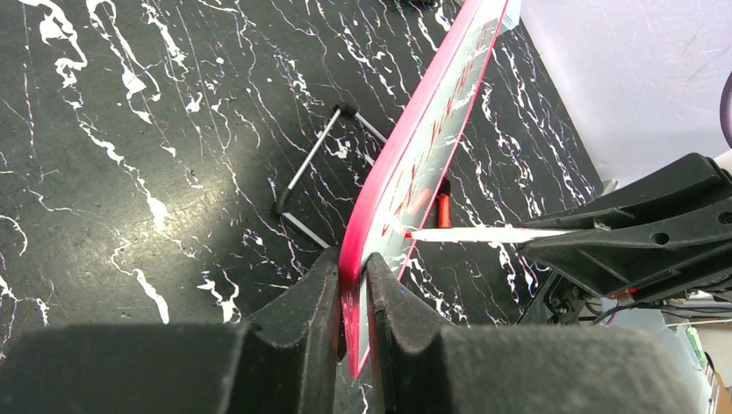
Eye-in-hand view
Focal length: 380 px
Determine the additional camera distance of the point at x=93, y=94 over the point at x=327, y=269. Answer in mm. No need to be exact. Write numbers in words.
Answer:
one hundred sixty-six millimetres
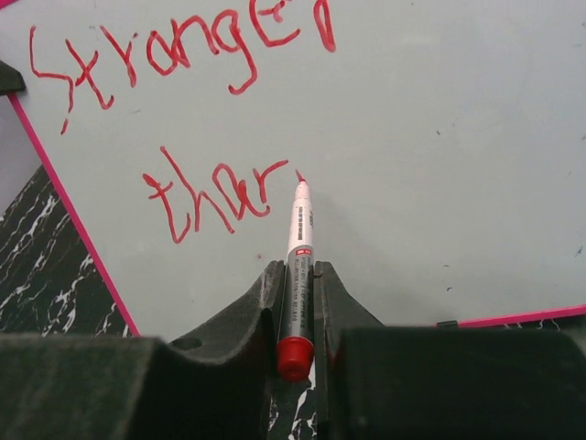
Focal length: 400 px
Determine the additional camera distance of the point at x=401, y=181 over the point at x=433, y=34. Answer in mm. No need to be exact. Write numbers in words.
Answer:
thirty-one millimetres
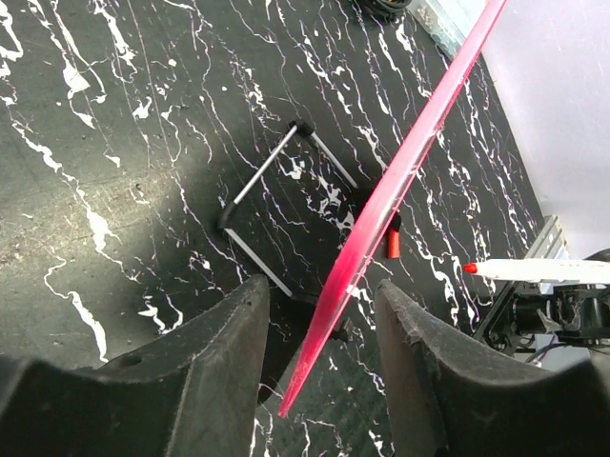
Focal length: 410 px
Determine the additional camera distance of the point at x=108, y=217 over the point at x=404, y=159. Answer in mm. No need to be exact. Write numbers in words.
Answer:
one hundred seventy-one millimetres
